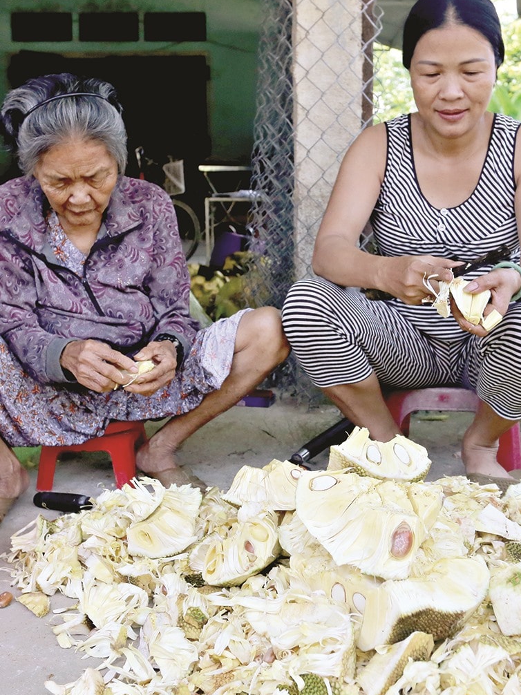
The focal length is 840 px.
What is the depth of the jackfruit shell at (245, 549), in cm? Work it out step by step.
Endpoints: (202, 577), (277, 527)
True size ≈ 18.3 cm
Apparent size = √((277 - 202)² + (577 - 527)²) = 90 px
Depth = focal length · true size / apparent size = 840 · 18.3 / 90 = 170.8 cm
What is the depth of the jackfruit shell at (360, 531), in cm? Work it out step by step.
Endpoints: (303, 523), (421, 523)
True size ≈ 21.3 cm
Apparent size = 421 - 303 = 118 px
Depth = focal length · true size / apparent size = 840 · 21.3 / 118 = 151.6 cm
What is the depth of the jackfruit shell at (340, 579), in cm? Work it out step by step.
Endpoints: (292, 555), (366, 599)
True size ≈ 15.7 cm
Apparent size = √((366 - 292)² + (599 - 555)²) = 86 px
Depth = focal length · true size / apparent size = 840 · 15.7 / 86 = 153.3 cm
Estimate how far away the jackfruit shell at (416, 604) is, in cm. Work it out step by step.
Endpoints: (359, 633), (488, 580)
True size ≈ 23.3 cm
Apparent size = √((488 - 359)² + (633 - 580)²) = 139 px
Depth = focal length · true size / apparent size = 840 · 23.3 / 139 = 140.8 cm
